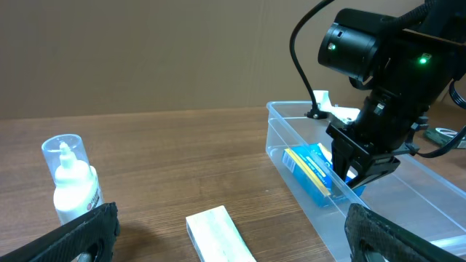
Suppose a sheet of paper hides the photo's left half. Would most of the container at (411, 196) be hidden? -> no
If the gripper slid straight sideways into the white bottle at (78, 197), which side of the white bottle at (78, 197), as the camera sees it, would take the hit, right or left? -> right
